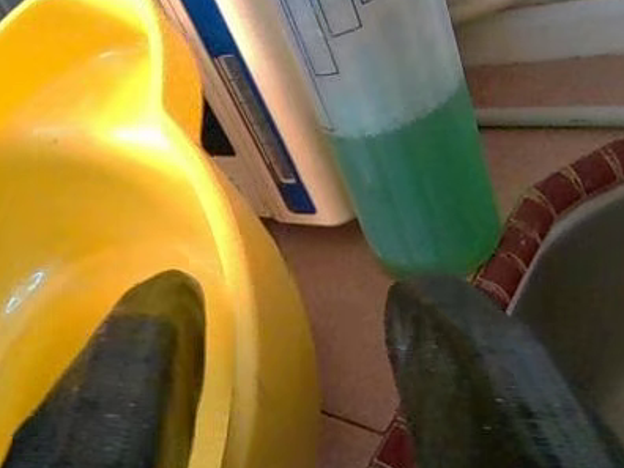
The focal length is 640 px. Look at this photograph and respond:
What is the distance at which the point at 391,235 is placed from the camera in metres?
0.279

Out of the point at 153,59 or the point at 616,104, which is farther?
the point at 616,104

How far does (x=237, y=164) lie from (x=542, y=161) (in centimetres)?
15.2

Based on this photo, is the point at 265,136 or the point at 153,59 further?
the point at 265,136

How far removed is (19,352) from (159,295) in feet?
0.308

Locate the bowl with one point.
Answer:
(51, 197)

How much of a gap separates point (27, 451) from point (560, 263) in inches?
11.19

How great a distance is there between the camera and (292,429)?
8.2 cm

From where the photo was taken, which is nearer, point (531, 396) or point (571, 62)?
point (531, 396)

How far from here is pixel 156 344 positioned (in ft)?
0.240

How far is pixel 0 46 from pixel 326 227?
0.733 ft

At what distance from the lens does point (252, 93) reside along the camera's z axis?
0.275 m

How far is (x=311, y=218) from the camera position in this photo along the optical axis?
316 millimetres

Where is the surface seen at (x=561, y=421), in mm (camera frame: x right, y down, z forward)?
(24, 18, 64)

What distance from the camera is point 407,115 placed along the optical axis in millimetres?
239

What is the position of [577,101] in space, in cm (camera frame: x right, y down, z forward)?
(13.9, -7.0, 35.5)

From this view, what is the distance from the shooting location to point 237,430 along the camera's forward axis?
0.070 meters

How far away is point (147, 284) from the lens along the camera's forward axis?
0.089m
